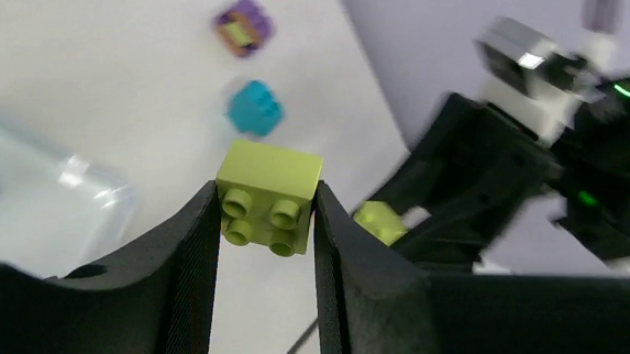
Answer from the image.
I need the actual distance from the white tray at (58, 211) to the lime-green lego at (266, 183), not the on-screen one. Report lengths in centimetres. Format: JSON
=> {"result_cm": 31.0}
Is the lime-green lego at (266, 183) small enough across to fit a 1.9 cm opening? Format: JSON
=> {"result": false}
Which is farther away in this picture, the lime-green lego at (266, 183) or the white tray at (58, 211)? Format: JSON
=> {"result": "white tray"}
